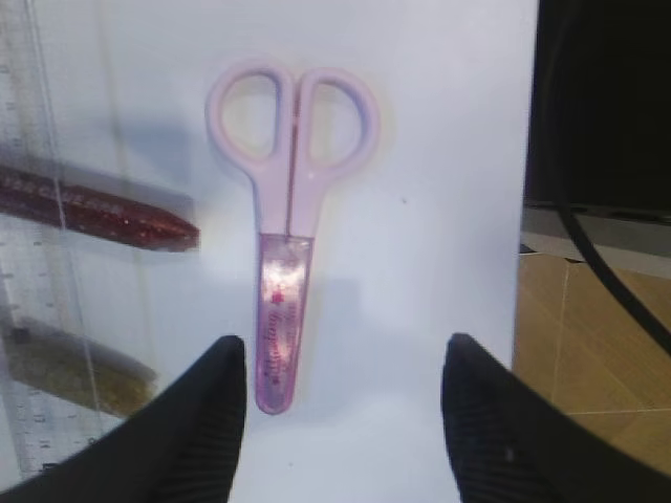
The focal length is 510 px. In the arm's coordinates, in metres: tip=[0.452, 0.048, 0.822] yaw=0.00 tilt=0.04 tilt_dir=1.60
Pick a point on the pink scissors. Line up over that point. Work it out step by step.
Pink scissors: at (286, 274)
Spot straight below the gripper: (343, 268)
Gap right in the image ≈ -0.020 m
Gap up in the image ≈ 0.000 m
Image right, in the arm's axes = (cos(yaw), sin(yaw)) = (cos(0.00), sin(0.00)) = (1.000, 0.000)
Image up, in the arm's axes = (-sin(yaw), cos(yaw)) = (0.000, 1.000)
Move = gap right × image right + gap up × image up = -0.020 × (1.000, 0.000) + 0.000 × (0.000, 1.000) = (-0.020, 0.000) m
Goal = tip + move = (0.452, 0.048) + (-0.020, 0.000) = (0.432, 0.048) m
Distance to move = √((-0.020)² + 0.000²) = 0.02000 m
Lined up before moving (within 0.02 m)? 0.02000 ≥ 0.02, so no
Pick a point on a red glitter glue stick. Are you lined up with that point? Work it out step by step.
Red glitter glue stick: at (101, 205)
Spot straight below the gripper: (343, 268)
Gap right in the image ≈ -0.075 m
Gap up in the image ≈ 0.025 m
Image right, in the arm's axes = (cos(yaw), sin(yaw)) = (cos(0.00), sin(0.00)) = (1.000, 0.000)
Image up, in the arm's axes = (-sin(yaw), cos(yaw)) = (0.000, 1.000)
Move = gap right × image right + gap up × image up = -0.075 × (1.000, 0.000) + 0.025 × (0.000, 1.000) = (-0.075, 0.025) m
Goal = tip + move = (0.452, 0.048) + (-0.075, 0.025) = (0.377, 0.073) m
Distance to move = √((-0.075)² + 0.025²) = 0.079 m
Lined up (within 0.02 m)? 0.079 ≥ 0.02, so no
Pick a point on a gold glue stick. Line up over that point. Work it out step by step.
Gold glue stick: at (73, 367)
Spot straight below the gripper: (343, 268)
Gap right in the image ≈ -0.090 m
Gap up in the image ≈ -0.031 m
Image right, in the arm's axes = (cos(yaw), sin(yaw)) = (cos(0.00), sin(0.00)) = (1.000, 0.000)
Image up, in the arm's axes = (-sin(yaw), cos(yaw)) = (0.000, 1.000)
Move = gap right × image right + gap up × image up = -0.090 × (1.000, 0.000) + (-0.031) × (0.000, 1.000) = (-0.090, -0.031) m
Goal = tip + move = (0.452, 0.048) + (-0.090, -0.031) = (0.362, 0.017) m
Distance to move = √((-0.090)² + (-0.031)²) = 0.095 m
Lined up before moving (within 0.02 m)? 0.095 ≥ 0.02, so no
